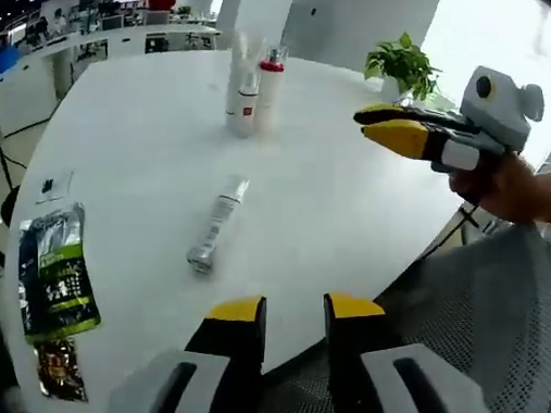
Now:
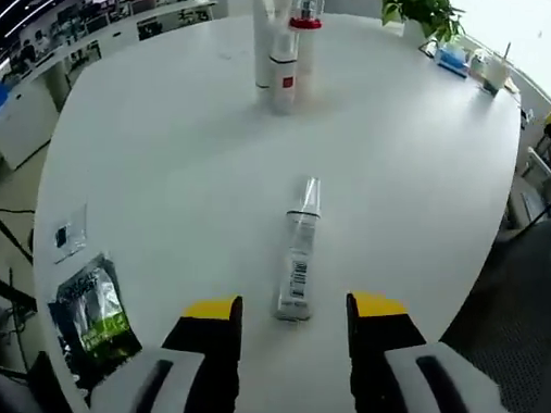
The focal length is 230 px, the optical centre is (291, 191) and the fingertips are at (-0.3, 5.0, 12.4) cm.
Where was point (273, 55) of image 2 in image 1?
[240, 89]
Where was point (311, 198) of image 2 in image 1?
[240, 190]
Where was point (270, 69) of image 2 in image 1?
[236, 99]
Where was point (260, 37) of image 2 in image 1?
[234, 73]
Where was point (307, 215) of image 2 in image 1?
[231, 200]
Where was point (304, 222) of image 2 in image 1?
[228, 203]
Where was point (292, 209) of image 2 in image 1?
[223, 194]
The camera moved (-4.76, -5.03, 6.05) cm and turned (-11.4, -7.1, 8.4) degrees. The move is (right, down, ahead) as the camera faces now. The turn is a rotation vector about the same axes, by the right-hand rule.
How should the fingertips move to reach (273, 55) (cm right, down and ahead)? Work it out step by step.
Same point in image 1: (240, 89)
Lens distortion: too large to triangulate
Depth by eye: about 24.5 cm
Right of the camera: about -2.3 cm
Down from the camera: about -16.5 cm
Offset = (right, down, depth) - fingertips = (-2.3, -16.5, 24.5) - (-0.3, 5.0, 12.4) = (-2.0, -21.5, 12.1) cm
Between the fingers? no
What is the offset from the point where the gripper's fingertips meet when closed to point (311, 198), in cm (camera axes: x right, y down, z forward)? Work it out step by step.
Same point in image 1: (240, 190)
Lens distortion: small
With the camera's turn undone = (240, 190) rotated by (11.4, 7.1, -8.4) degrees = (266, 150)
Parallax in y = 150 - 198 = -48 px
Pixels from centre = 150 - 191 = -41 px
Depth = (focal length * move down - pixels from centre * move ahead) / parallax = (230 * (-5.03) - (-41) * 6.05) / (-48) = (-1156.9 - (-248.05)) / (-48) = -908.85 / (-48) = 18.9 cm
Right of the camera = (x - centre x) * depth / focal length = (311 - 291) * 18.9 / 230 = 1.6 cm
Down from the camera = (y - centre y) * depth / focal length = (198 - 191) * 18.9 / 230 = 0.6 cm
Offset = (right, down, depth) - fingertips = (1.6, 0.6, 18.9) - (-0.3, 5.0, 12.4) = (1.9, -4.4, 6.5) cm
Between the fingers? no
